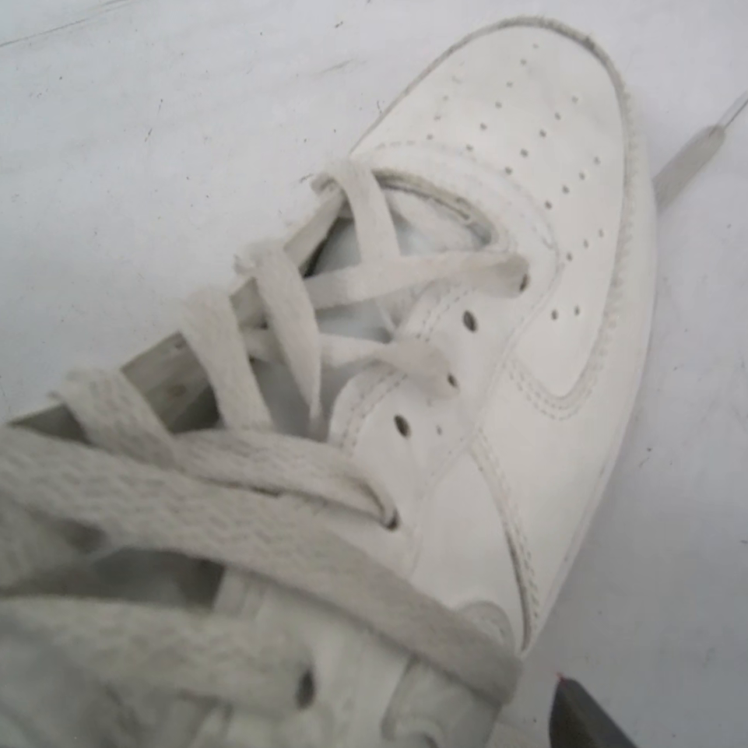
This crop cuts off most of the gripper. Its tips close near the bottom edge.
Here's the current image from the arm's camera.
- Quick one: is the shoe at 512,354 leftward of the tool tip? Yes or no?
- no
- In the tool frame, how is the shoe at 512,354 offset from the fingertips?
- right by 1.2 in, up by 1.9 in and forward by 1.8 in
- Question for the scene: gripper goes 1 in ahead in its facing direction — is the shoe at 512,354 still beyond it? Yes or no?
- yes
